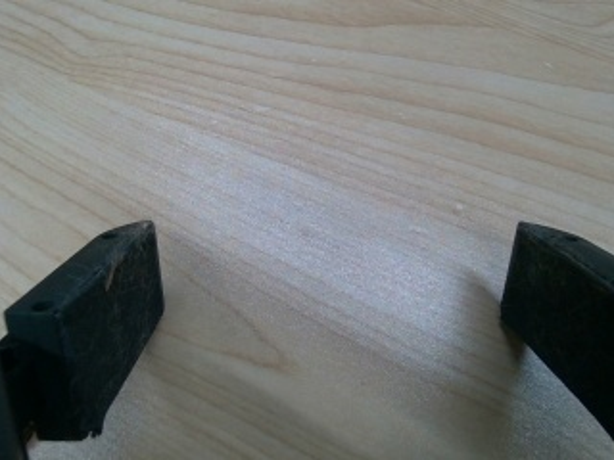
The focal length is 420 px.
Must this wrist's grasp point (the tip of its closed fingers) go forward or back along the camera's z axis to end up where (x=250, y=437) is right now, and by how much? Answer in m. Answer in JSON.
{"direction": "back", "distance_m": 0.024}

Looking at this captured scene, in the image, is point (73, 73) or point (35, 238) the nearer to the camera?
point (35, 238)

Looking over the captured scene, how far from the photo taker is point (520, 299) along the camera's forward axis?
0.283 feet

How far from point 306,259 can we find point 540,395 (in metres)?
0.062

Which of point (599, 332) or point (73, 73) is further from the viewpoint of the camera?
point (73, 73)

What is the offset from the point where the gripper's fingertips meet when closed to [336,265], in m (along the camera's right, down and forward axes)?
(0.001, 0.003, -0.006)

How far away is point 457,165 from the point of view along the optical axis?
121 mm

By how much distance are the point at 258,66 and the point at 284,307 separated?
8.2cm

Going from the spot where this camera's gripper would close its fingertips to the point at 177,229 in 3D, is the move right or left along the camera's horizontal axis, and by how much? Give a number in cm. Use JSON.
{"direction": "left", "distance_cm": 4.1}

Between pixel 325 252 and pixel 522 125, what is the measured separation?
0.075 meters

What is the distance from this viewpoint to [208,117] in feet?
0.415

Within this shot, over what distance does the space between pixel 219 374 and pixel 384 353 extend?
3.8 cm

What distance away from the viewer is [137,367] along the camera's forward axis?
0.094 m

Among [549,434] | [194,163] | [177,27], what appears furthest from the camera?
[177,27]

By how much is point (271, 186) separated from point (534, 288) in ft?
0.224

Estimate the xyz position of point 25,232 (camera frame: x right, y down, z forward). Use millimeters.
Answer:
(-74, 1, 108)

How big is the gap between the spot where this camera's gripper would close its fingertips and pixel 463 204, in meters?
0.039

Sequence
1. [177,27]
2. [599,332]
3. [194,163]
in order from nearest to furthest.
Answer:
[599,332] → [194,163] → [177,27]

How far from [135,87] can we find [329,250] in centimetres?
8.3

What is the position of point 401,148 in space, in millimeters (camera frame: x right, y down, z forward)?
(28, -24, 123)

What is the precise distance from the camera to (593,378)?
0.068m

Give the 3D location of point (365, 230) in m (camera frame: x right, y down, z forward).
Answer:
(0.015, 0.000, 0.111)

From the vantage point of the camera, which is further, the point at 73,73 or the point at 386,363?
the point at 73,73

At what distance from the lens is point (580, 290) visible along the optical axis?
0.070 metres

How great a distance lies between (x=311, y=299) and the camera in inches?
4.02

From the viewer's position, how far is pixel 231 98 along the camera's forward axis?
130mm

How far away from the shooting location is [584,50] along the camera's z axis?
0.144m
